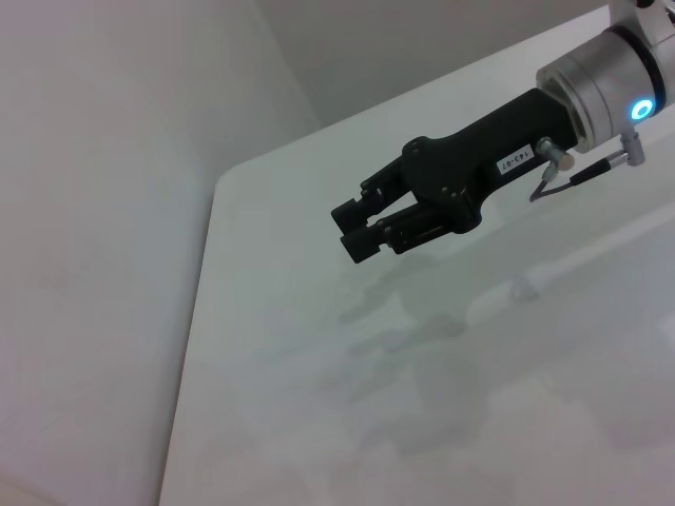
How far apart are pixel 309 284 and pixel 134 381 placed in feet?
0.483

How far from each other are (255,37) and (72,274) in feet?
1.988

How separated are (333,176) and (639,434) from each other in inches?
13.60

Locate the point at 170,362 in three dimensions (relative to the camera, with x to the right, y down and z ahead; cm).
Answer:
(-12.7, 8.4, 51.2)

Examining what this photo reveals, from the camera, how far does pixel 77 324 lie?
1.412 ft

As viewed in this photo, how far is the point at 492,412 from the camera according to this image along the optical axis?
14.40 inches

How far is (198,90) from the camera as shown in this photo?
28.21 inches

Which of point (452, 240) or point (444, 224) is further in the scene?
point (452, 240)

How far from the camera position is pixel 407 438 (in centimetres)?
37.7

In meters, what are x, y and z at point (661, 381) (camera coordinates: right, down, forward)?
(0.172, 0.065, 0.338)

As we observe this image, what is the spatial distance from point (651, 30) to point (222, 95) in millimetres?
545

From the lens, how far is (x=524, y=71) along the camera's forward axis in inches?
22.49

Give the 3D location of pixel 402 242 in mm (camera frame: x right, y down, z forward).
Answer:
(40, -7, 355)

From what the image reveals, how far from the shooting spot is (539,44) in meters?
0.588

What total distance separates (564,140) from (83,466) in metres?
0.341

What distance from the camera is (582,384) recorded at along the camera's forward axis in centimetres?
35.5

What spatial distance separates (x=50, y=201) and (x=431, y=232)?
26.3 cm

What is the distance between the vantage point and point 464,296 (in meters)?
0.430

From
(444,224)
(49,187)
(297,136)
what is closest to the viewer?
(444,224)

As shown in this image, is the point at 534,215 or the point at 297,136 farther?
the point at 297,136

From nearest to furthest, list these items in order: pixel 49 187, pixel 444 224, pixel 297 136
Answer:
pixel 444 224 → pixel 49 187 → pixel 297 136

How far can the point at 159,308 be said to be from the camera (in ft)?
1.711
